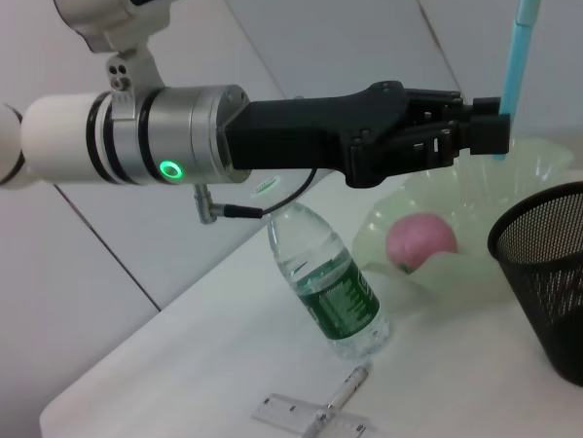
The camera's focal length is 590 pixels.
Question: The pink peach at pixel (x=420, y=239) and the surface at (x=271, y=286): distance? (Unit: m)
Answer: Straight line: 0.28 m.

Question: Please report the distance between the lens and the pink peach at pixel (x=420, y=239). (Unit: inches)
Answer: Somewhere near 22 in.

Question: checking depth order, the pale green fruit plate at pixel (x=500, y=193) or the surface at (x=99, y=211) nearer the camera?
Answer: The pale green fruit plate at pixel (x=500, y=193) is closer.

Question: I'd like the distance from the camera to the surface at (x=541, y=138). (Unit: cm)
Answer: The depth is 61 cm.

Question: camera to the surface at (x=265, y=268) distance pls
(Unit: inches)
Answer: Looks like 33 in.

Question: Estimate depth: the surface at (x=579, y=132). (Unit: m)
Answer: Looks like 0.57 m.

